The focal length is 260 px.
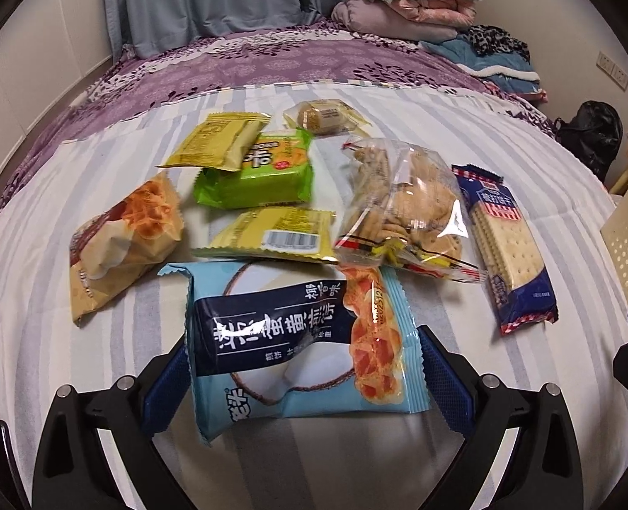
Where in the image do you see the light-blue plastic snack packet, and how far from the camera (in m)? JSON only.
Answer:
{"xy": [300, 346], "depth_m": 0.087}

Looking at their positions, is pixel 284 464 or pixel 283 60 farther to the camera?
pixel 283 60

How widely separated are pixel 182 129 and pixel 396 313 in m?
0.285

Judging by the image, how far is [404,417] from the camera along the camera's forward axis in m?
0.093

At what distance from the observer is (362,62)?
56.8 centimetres

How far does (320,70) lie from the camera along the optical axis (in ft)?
1.660

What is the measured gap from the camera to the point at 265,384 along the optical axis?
0.079 meters

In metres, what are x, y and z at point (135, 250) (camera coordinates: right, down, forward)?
(-0.088, -0.003, 0.104)

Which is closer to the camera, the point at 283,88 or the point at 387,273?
the point at 387,273

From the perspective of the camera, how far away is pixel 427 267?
0.110 meters

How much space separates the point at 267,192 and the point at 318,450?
137mm

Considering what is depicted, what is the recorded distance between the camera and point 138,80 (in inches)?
21.73

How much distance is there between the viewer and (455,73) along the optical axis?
24.75 inches

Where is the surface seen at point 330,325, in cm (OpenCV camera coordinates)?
(0.6, 2.7, 9.4)

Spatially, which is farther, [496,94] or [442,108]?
[496,94]

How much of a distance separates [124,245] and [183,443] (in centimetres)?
10.0

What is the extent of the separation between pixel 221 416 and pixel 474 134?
1.130ft

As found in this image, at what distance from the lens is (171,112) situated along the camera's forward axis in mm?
374
